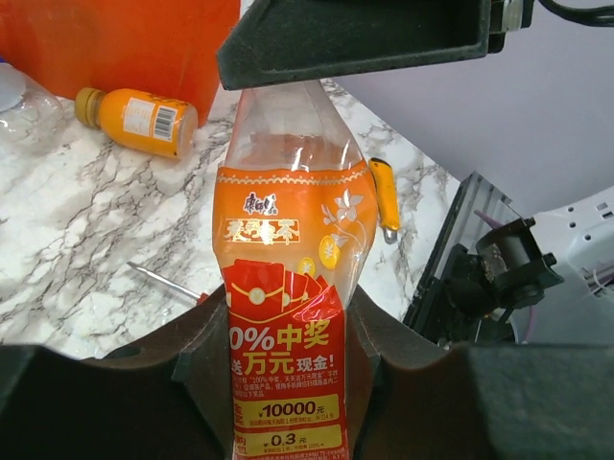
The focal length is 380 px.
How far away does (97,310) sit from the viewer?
326mm

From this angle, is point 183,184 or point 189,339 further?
point 183,184

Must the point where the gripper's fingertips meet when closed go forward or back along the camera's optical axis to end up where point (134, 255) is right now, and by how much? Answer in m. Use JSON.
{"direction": "forward", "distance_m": 0.217}

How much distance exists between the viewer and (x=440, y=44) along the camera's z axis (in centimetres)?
12.1

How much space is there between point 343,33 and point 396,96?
636 millimetres

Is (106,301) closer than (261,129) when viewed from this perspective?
No

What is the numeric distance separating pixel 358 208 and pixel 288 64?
5.2 cm

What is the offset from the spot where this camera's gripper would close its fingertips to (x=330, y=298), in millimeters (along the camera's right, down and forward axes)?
(13, 2, -28)

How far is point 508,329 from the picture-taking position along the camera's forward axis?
53.4 cm

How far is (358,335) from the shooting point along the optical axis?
94 mm

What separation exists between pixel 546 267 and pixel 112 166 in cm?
47.4

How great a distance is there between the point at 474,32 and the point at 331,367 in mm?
111

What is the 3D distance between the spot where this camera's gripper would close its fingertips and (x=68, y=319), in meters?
0.261

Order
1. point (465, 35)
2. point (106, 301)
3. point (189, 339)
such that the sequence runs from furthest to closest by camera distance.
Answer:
point (106, 301) → point (465, 35) → point (189, 339)

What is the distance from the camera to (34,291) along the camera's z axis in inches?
12.31

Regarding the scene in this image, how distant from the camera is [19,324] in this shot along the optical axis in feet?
0.972

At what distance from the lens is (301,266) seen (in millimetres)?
118

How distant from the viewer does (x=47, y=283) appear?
32.0cm

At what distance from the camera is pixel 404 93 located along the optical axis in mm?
693

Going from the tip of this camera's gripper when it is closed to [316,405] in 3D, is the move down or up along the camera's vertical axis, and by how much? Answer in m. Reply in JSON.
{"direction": "down", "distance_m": 0.035}

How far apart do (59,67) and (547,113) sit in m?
0.685

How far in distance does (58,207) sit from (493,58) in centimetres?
63.8

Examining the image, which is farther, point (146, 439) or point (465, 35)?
point (465, 35)

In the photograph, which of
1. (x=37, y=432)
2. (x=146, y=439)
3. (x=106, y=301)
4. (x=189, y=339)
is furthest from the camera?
(x=106, y=301)

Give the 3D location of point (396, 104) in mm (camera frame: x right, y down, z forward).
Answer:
(164, -246, 711)

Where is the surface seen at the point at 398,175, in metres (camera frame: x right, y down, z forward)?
(0.147, -0.098, 0.625)

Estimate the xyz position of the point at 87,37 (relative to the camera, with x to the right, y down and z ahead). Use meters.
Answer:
(-0.219, -0.194, 0.366)
